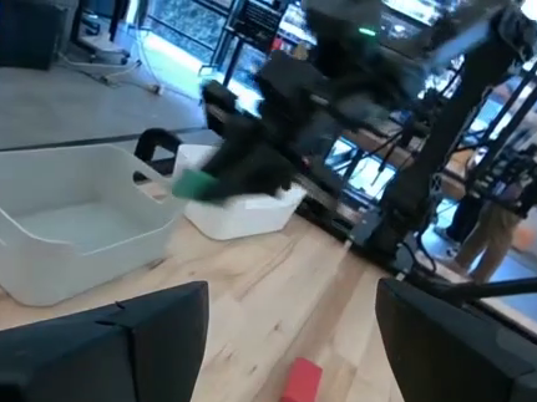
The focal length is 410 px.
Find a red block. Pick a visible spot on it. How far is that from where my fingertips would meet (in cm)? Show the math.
Where the fingertips would meet: at (293, 298), depth ≈ 11.0 cm
Red block: at (297, 400), depth ≈ 37.3 cm
Ahead = object depth − fingertip depth = 37.3 − 11.0 = 26.3 cm
Right of the fingertips ≈ 2.8 cm
Down from the fingertips ≈ 14.1 cm
Distance = √(ahead² + right² + down²) = √(26.3² + 2.8² + 14.1²) = 30.0 cm
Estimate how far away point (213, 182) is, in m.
0.35
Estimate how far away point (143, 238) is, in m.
0.41
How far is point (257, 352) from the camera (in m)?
0.42
